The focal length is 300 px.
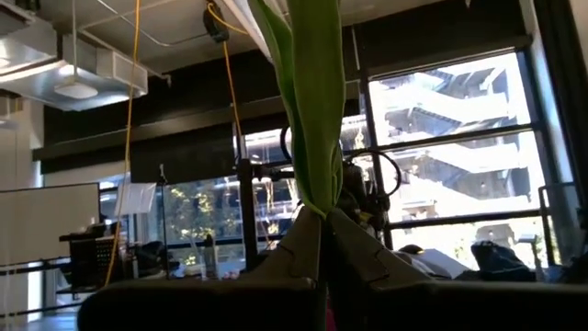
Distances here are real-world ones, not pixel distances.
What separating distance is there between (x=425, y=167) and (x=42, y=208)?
15.125 ft

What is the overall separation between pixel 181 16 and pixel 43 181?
3147 millimetres

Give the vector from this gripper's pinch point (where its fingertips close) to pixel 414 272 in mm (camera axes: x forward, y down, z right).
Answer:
(-49, 2, 14)

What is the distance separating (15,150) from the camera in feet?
12.804

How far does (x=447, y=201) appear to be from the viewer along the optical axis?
327.8 cm

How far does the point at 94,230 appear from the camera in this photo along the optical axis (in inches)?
86.46

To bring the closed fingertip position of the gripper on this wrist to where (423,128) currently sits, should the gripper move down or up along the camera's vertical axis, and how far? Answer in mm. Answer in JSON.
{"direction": "up", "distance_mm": 477}

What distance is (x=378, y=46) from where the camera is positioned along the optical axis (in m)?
3.422

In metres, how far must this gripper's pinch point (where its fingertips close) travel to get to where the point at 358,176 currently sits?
0.308

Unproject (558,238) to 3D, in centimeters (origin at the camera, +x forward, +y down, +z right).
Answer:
(260.5, 62.0, 230.9)

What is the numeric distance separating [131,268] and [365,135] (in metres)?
2.641

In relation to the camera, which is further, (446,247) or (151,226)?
(151,226)

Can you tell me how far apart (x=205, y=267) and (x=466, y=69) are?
3359 millimetres

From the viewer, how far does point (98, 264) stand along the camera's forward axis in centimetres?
217.2

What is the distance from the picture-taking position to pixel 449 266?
3.571ft

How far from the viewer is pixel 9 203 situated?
3669 millimetres

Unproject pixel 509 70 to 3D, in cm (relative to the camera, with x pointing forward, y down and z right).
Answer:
(320.8, -106.7, 231.4)

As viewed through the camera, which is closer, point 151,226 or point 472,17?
point 472,17

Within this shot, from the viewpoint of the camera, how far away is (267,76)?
3.630 meters

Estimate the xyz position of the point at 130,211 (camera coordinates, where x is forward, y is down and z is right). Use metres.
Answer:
(3.553, 0.512, -2.005)

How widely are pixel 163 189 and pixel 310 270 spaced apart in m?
4.116

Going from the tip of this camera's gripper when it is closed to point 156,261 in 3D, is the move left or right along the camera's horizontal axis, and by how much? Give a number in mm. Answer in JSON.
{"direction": "left", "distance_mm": 1270}

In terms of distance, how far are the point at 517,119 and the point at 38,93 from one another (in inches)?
210.35

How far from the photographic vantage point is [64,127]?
13.663 feet
